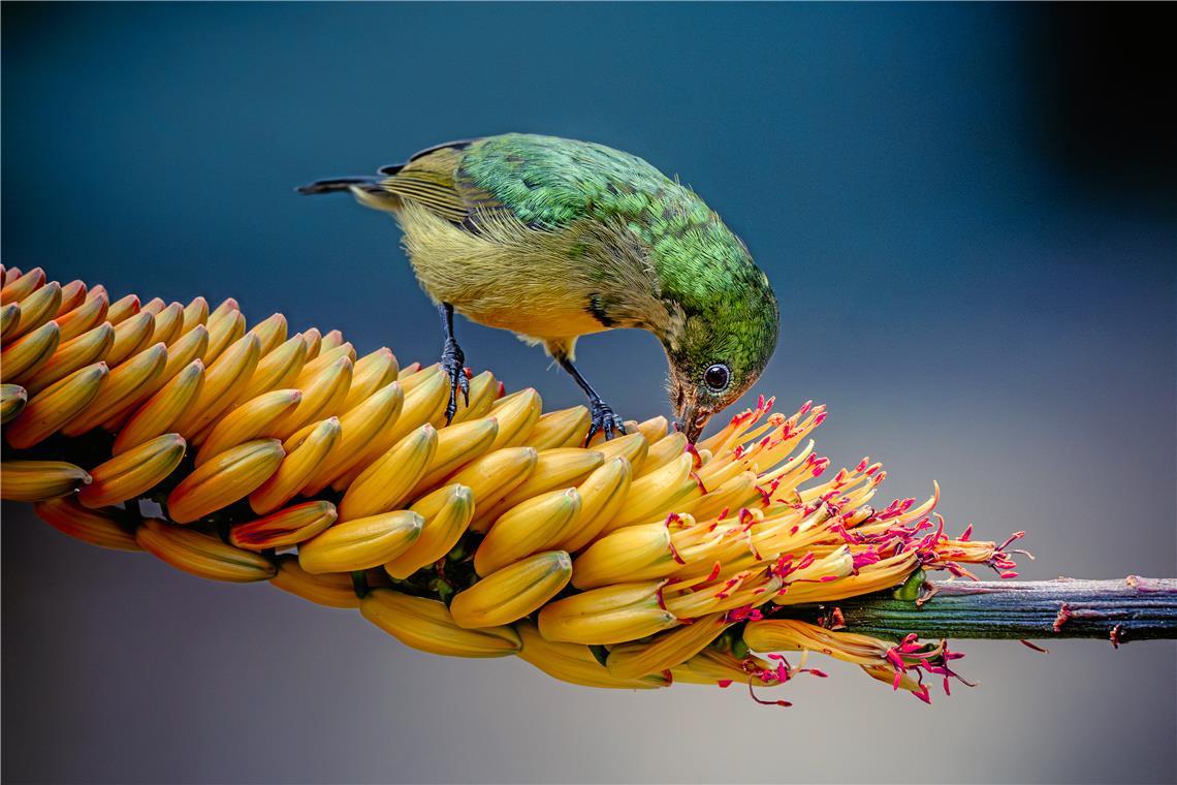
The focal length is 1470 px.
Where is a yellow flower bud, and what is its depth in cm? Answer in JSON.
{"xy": [201, 554], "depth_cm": 22.1}
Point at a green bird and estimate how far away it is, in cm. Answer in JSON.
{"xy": [578, 260], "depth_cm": 31.0}
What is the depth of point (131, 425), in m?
0.218
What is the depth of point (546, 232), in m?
0.316
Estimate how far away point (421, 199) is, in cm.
34.8
